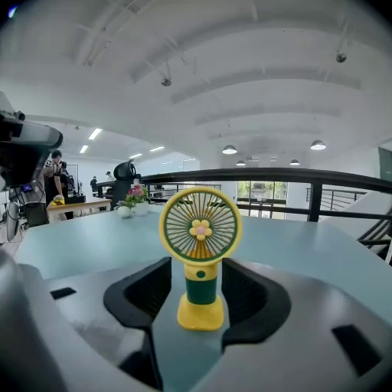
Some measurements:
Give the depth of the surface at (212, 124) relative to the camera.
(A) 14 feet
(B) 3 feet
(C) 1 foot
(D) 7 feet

(A) 14 feet

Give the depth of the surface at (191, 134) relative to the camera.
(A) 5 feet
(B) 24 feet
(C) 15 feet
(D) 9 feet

(C) 15 feet

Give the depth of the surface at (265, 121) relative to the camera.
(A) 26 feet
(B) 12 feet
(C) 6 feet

(B) 12 feet

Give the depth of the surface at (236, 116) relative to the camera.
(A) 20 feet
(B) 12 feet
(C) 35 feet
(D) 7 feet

(B) 12 feet

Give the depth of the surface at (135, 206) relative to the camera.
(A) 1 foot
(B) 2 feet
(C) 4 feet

(B) 2 feet

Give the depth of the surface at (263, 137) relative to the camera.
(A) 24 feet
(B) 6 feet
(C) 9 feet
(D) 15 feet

(D) 15 feet

